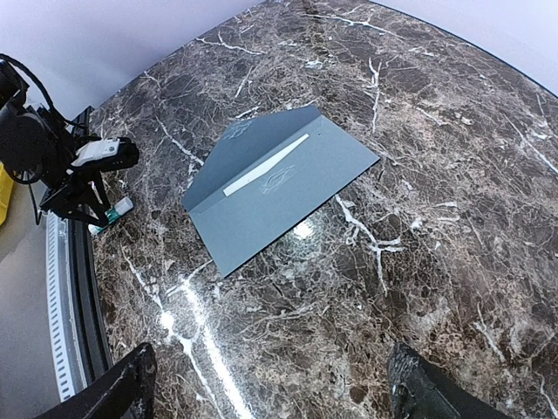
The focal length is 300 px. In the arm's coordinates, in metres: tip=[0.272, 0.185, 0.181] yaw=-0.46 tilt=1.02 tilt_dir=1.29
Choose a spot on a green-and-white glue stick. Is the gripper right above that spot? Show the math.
Green-and-white glue stick: at (125, 204)
Going straight down, the gripper lands at: (328, 368)
Offset right in the picture ≈ -0.273 m
Offset up in the picture ≈ 0.215 m
Picture right, in the arm's axes = (cos(yaw), sin(yaw)) = (cos(-0.46), sin(-0.46)) = (0.896, -0.444)
Picture up, in the arm's axes = (-sin(yaw), cos(yaw)) = (0.444, 0.896)
Move = offset right * picture right + offset up * picture up = -0.273 * (0.896, -0.444) + 0.215 * (0.444, 0.896) = (-0.149, 0.314) m
Goal = tip + move = (0.272, 0.185) + (-0.149, 0.314) = (0.123, 0.499) m
Length of the move = sqrt((-0.149)^2 + 0.314^2) = 0.348 m
Lined up (within 0.02 m)? 0.348 >= 0.02, so no
